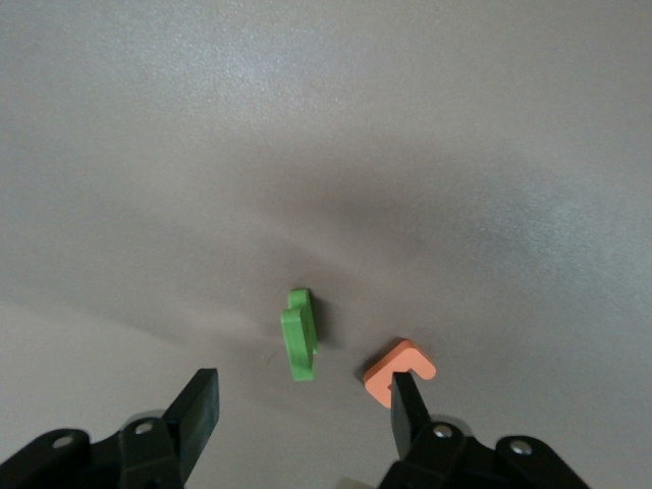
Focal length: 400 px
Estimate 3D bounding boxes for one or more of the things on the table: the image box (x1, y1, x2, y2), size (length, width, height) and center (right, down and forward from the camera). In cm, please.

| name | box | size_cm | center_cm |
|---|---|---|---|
| green foam piece | [281, 289, 317, 381] | [3.1, 1.1, 2.8] | [-1.0, 3.8, 17.3] |

